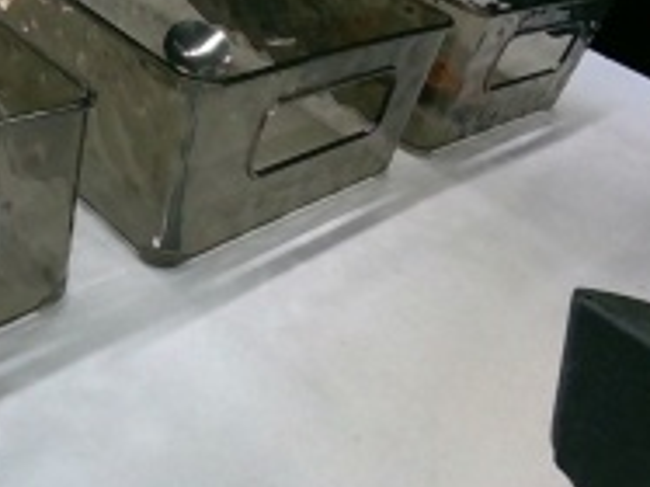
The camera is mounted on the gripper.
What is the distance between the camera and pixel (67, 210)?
Its depth is about 0.220 meters.
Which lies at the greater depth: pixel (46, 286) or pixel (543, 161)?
Probably pixel (543, 161).
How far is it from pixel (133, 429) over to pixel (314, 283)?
Best guess: 0.102 meters.
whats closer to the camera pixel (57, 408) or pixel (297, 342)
That's pixel (57, 408).
